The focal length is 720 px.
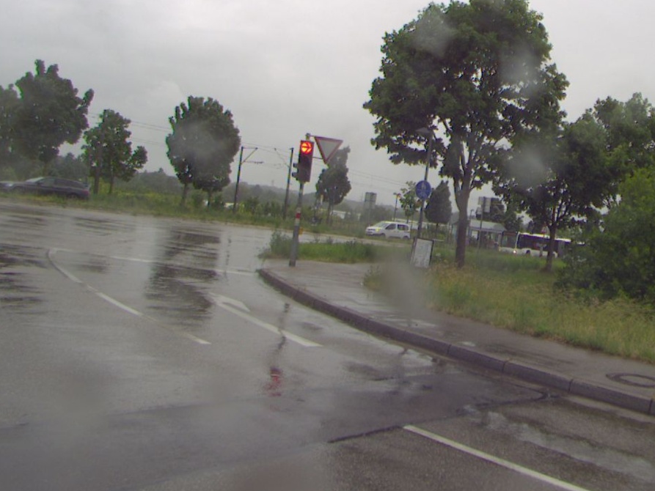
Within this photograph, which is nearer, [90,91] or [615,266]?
[615,266]

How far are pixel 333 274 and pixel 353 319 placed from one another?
7.58 meters

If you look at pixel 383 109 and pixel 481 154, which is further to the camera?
pixel 481 154

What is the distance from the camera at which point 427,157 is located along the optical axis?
26.9 metres

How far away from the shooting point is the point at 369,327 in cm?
1137

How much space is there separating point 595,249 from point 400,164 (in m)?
9.97

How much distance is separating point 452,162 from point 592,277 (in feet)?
22.5

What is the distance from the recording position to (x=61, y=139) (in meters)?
54.5

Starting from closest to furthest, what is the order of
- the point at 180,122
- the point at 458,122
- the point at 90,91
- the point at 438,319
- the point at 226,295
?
the point at 438,319 → the point at 226,295 → the point at 458,122 → the point at 90,91 → the point at 180,122

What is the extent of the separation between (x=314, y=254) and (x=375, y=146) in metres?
5.54

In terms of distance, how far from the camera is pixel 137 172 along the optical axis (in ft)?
242

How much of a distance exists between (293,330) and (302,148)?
11204 millimetres

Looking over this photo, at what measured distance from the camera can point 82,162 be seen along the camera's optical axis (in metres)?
72.4

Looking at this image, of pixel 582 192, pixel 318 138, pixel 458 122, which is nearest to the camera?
pixel 318 138

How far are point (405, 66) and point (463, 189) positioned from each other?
4981 millimetres

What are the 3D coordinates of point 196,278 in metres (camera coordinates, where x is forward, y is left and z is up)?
(15.31, 2.55, -0.62)

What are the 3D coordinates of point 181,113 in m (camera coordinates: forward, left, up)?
(60.75, 11.37, 10.22)

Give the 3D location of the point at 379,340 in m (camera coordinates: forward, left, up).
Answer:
(10.26, -0.76, -1.29)

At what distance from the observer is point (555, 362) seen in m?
9.06

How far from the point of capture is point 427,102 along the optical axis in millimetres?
22759

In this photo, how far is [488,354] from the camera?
9336mm

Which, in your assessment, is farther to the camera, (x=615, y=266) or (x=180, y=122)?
(x=180, y=122)

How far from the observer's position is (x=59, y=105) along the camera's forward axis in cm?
5368
